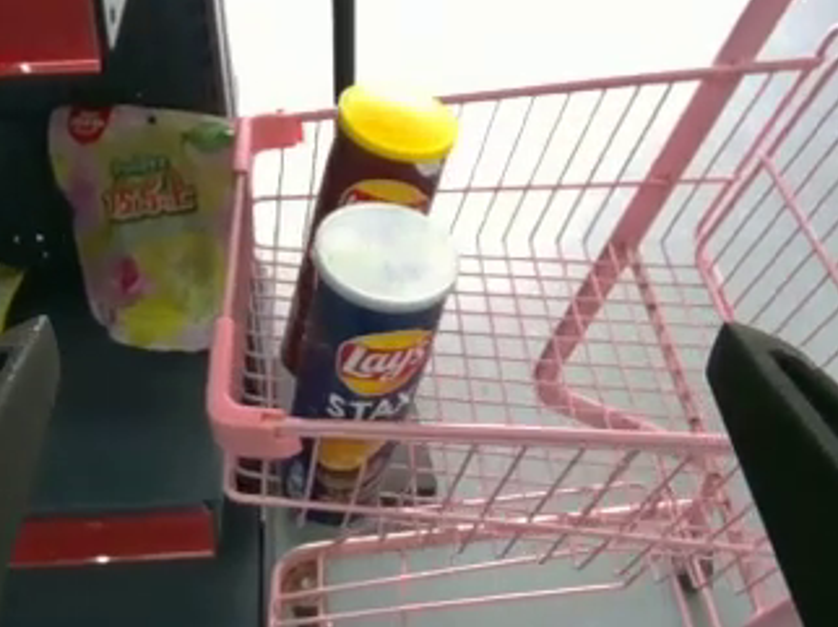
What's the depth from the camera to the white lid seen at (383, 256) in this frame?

39.8 centimetres

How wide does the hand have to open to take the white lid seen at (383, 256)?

6.8 centimetres

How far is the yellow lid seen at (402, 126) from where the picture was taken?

47.6 centimetres

